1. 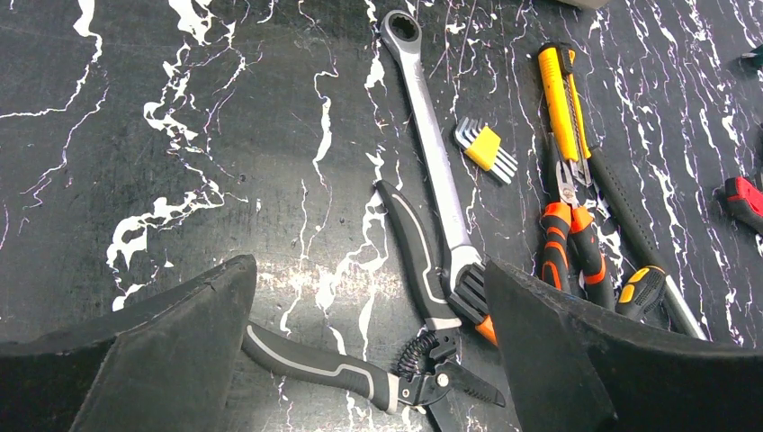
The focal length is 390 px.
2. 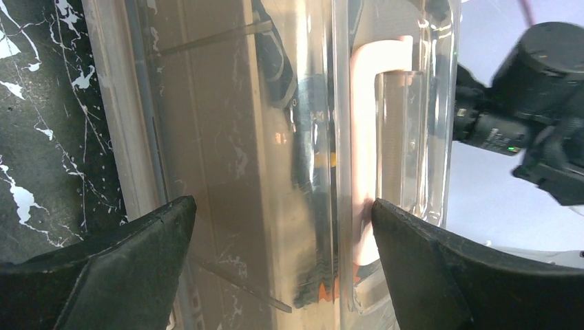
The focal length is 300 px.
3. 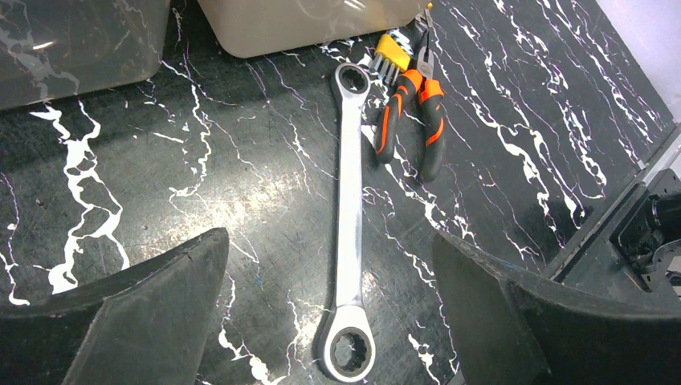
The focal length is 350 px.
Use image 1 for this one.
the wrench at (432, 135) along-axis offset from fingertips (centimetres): 14.3
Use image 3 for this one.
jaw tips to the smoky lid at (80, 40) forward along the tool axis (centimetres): 7.3
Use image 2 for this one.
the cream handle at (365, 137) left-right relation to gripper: right
